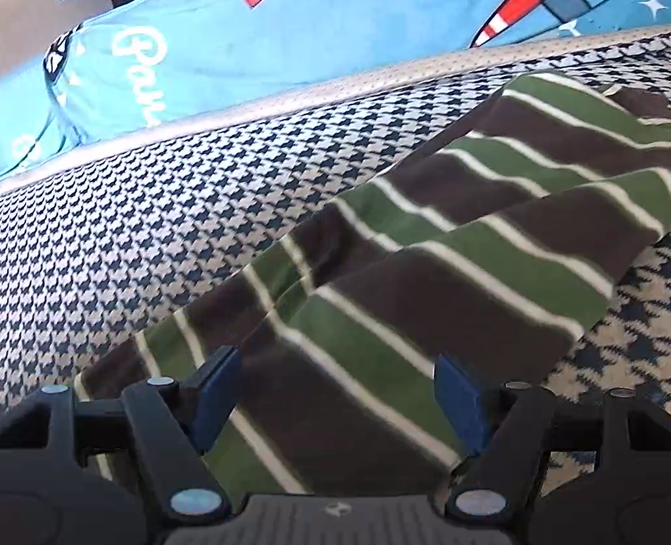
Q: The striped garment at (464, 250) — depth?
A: 21.9 centimeters
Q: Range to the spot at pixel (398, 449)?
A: 17.9 centimeters
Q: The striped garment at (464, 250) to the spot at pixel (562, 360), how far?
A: 6.8 centimeters
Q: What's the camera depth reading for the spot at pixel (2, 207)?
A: 61.2 centimeters
